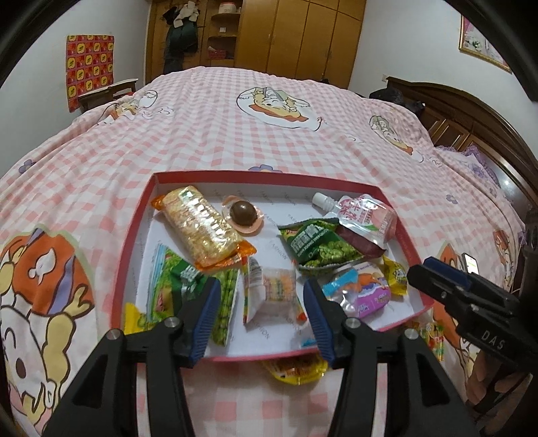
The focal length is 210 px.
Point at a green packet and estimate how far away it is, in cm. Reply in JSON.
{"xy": [318, 249], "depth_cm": 16.6}
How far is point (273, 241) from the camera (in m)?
0.196
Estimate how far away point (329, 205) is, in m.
0.226
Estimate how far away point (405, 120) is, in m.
0.810
